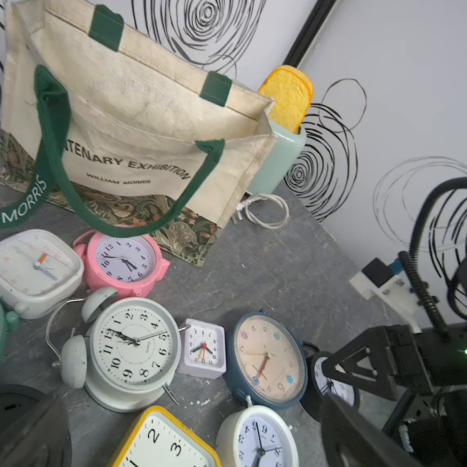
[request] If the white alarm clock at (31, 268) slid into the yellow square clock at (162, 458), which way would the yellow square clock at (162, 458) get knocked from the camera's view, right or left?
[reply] right
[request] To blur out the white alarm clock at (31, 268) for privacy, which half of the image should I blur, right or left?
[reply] left
